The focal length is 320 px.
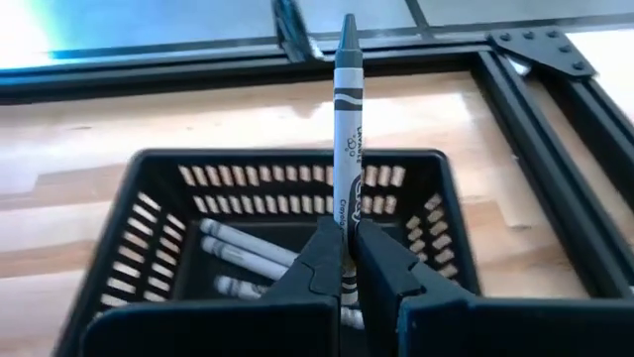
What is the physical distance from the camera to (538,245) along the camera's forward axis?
7.50 inches

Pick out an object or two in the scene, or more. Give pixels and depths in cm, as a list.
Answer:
- grey crayon [347,148]: 9.6 cm
- black tray [297,198]: 18.4 cm

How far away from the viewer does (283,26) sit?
0.830ft

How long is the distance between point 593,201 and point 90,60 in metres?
0.372

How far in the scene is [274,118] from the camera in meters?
0.243

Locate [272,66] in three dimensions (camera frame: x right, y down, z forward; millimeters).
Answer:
(-39, -88, 255)

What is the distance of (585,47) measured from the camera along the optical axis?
0.267 meters

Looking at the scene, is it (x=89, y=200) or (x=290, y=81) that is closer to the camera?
(x=89, y=200)

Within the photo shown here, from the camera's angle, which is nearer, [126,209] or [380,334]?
[380,334]

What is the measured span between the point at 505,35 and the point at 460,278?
0.749 ft

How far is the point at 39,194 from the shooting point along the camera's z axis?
0.208 meters

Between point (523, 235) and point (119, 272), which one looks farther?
point (523, 235)

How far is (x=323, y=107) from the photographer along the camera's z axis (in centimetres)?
24.9

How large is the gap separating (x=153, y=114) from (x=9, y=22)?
9.98 inches

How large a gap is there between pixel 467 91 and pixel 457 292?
23.5 centimetres

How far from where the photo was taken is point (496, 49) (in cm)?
26.0

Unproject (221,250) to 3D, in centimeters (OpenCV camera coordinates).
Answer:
(-5.6, 4.0, 18.0)

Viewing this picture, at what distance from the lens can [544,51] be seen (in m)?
0.257
